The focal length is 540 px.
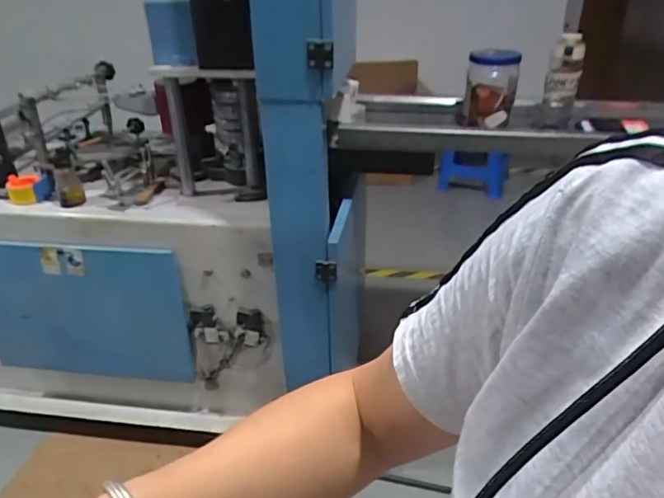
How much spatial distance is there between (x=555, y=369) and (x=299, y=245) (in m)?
1.071

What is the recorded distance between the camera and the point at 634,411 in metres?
0.193

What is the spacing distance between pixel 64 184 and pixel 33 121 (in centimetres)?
16.0

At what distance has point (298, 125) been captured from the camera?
1.023 m

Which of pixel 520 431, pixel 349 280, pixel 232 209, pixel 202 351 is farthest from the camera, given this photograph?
pixel 349 280

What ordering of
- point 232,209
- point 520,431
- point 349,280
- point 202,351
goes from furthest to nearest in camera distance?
point 349,280 > point 202,351 > point 232,209 > point 520,431

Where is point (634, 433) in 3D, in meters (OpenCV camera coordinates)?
(0.105, 0.064, 0.187)

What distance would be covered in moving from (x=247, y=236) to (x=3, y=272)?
66.0 centimetres

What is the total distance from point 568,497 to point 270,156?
2.988ft

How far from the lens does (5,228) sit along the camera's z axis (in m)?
1.322

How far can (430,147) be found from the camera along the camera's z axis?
1207 millimetres

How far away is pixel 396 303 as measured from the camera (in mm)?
2234

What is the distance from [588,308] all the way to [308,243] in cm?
109.0

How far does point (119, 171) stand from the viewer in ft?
4.785

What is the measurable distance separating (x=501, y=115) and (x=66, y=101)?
1.087 metres

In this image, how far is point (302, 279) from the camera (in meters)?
1.338

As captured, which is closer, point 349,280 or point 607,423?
point 607,423

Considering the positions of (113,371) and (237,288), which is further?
(113,371)

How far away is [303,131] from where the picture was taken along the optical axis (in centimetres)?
104.4

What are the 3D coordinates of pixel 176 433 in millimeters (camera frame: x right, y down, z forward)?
(-449, 531, 1552)

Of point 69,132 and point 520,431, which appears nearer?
point 520,431

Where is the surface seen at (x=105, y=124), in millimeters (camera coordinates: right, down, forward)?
(-662, -363, 1574)

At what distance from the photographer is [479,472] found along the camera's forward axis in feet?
0.811
